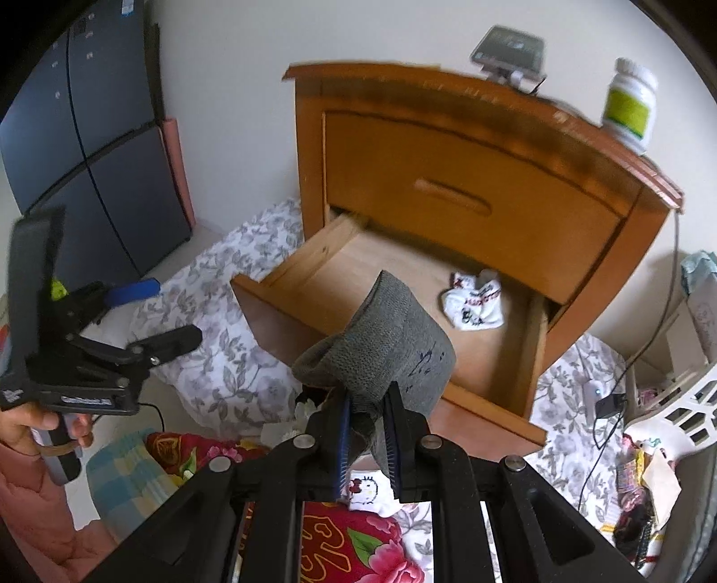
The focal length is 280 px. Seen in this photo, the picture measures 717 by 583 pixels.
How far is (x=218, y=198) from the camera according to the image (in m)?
1.251

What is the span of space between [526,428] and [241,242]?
0.830m

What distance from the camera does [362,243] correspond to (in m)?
0.495

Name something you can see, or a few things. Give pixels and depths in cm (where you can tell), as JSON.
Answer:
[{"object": "wooden nightstand", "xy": [471, 148], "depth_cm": 23.7}, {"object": "small white printed sock", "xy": [365, 491], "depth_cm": 28.0}, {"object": "grey sock", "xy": [395, 332]}]

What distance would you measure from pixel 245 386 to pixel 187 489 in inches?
19.15

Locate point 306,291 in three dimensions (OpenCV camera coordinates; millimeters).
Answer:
(-86, -37, 417)

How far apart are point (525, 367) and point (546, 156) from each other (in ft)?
0.848

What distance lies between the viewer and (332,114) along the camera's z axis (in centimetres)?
28.4

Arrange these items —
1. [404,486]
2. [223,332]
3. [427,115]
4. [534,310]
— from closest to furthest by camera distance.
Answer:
[404,486] < [427,115] < [534,310] < [223,332]

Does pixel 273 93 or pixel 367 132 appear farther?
pixel 273 93

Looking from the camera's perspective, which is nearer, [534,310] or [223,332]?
[534,310]

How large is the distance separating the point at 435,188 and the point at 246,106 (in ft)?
3.093

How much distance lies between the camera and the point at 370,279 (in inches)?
17.29

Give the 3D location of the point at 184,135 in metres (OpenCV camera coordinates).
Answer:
(-0.965, -0.973, 1.014)

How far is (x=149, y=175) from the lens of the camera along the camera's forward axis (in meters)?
0.985

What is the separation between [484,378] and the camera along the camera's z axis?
33.9cm

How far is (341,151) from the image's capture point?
32.3 cm

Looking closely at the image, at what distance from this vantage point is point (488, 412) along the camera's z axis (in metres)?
0.211
